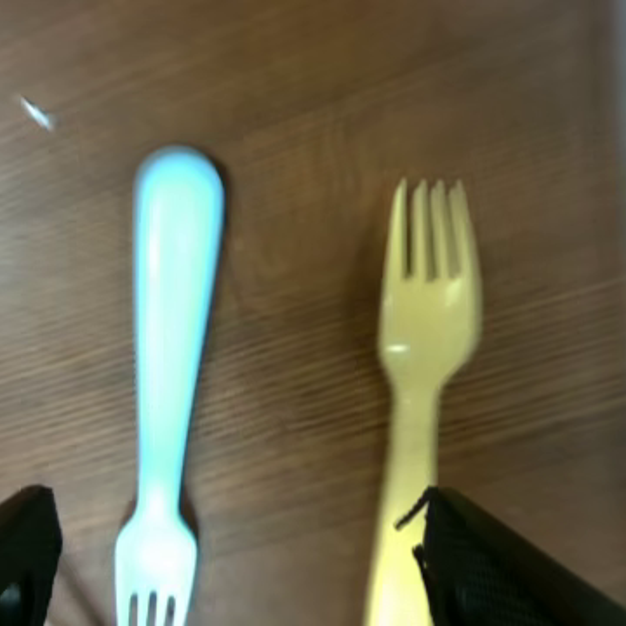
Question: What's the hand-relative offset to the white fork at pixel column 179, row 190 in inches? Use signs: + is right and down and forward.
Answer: [-0.7, -1.3, +3.4]

